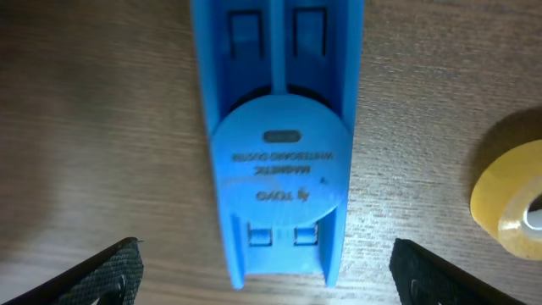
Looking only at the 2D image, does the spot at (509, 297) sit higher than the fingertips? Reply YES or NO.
NO
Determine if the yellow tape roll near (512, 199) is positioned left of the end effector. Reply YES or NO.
NO
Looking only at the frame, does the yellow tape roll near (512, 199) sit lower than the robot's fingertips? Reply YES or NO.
NO
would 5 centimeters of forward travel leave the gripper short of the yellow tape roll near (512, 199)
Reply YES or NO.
NO
